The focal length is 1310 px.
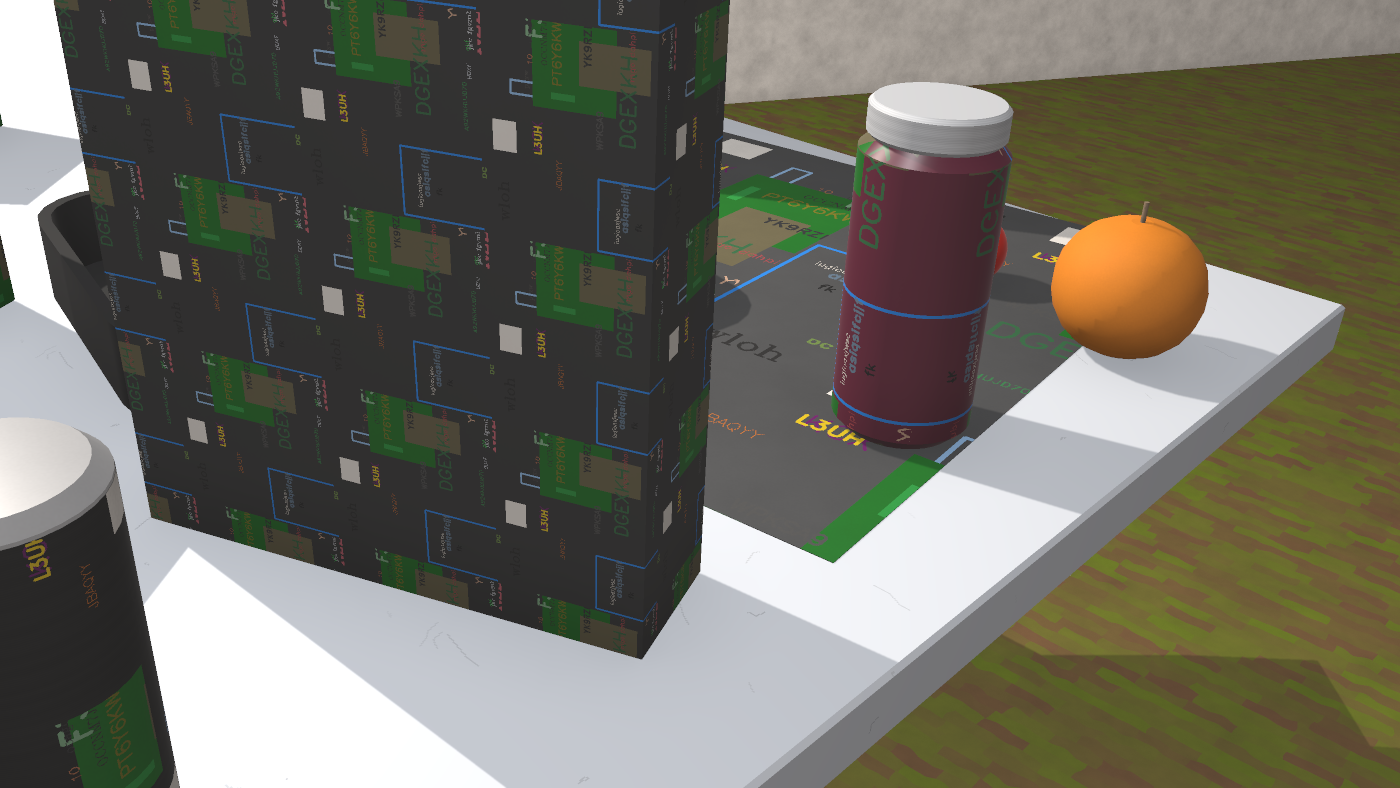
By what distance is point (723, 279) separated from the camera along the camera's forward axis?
0.724 metres

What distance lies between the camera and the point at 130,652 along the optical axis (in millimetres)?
301

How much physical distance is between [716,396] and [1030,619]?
96.9cm

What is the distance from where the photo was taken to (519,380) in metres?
0.406

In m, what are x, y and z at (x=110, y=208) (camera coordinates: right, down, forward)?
(-0.197, -0.062, 0.437)

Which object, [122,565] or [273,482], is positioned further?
[273,482]

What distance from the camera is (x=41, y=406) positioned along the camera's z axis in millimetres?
571

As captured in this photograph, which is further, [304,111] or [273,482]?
[273,482]

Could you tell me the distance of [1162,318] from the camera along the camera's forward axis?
61.9cm

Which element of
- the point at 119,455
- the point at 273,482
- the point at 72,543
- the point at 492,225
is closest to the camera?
the point at 72,543

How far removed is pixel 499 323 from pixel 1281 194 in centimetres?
276.2

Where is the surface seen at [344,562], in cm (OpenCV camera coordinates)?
(-12.8, 6.1, 47.1)

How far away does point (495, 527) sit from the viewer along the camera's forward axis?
43.7 cm

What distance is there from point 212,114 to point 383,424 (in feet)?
0.364

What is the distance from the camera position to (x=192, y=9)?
390mm

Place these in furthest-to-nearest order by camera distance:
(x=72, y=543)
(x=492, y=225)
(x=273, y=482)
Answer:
(x=273, y=482) → (x=492, y=225) → (x=72, y=543)

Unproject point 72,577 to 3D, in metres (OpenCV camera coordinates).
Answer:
(-0.134, 0.039, 0.278)

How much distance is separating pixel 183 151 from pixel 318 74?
6.3 cm

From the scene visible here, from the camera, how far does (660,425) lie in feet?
1.333

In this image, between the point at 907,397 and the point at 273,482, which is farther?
the point at 907,397

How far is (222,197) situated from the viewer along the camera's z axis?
1.369 feet

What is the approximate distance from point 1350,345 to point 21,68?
6.418 feet

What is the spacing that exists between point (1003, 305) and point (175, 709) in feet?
1.537
